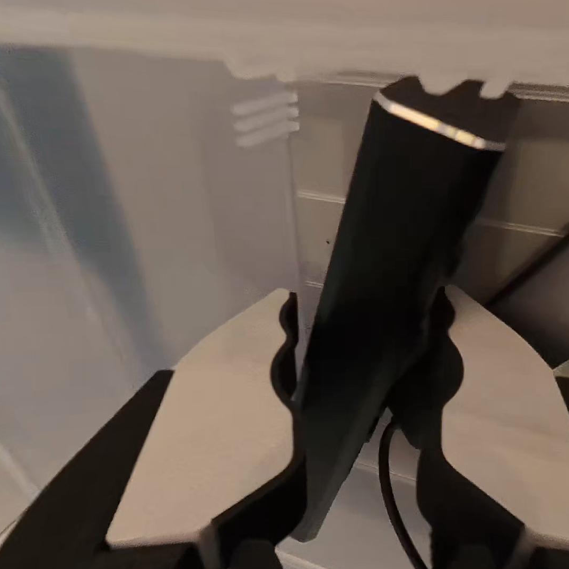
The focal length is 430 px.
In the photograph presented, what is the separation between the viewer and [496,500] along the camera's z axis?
5.8 cm

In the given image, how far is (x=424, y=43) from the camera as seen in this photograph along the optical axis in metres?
0.041

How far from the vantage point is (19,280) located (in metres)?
0.268

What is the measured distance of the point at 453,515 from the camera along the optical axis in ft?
0.207

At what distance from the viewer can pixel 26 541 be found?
6.6cm

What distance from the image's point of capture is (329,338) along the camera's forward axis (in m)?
0.109
